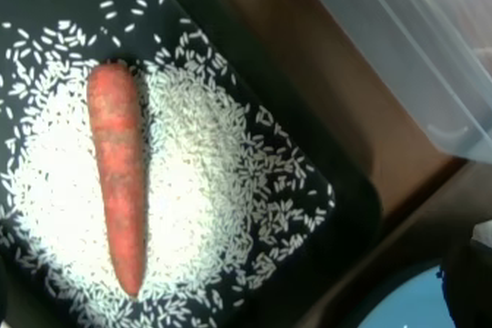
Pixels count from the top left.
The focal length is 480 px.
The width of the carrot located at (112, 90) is 24 mm.
